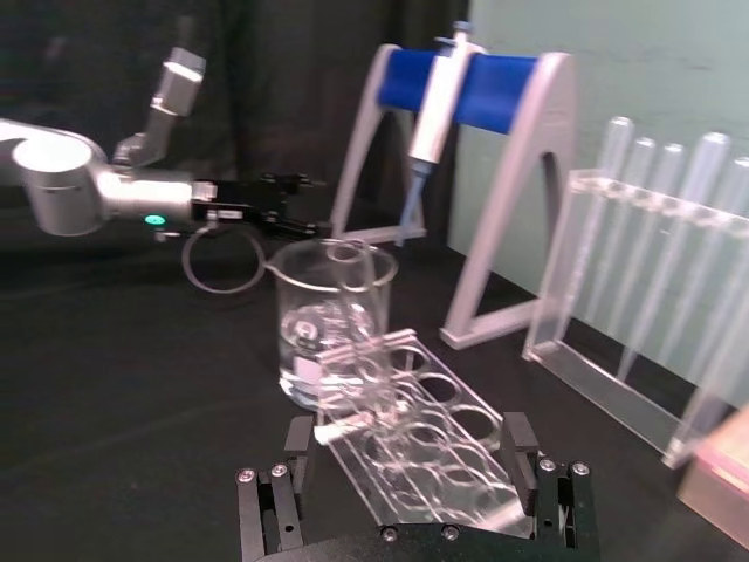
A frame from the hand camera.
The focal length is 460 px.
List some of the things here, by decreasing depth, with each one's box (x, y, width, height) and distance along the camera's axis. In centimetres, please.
clear test tube rack: [523, 170, 226, 297], 68.5 cm
white pipette: [396, 21, 90, 225], 45.6 cm
white pipette: [554, 117, 80, 224], 35.5 cm
clear test tube: [597, 117, 37, 62], 35.3 cm
white pipette: [585, 137, 70, 186], 35.1 cm
white pipette: [607, 144, 76, 193], 32.9 cm
glass beaker: [267, 239, 131, 171], 32.6 cm
white pipette: [617, 132, 113, 249], 31.6 cm
pink box: [679, 407, 70, 142], 29.9 cm

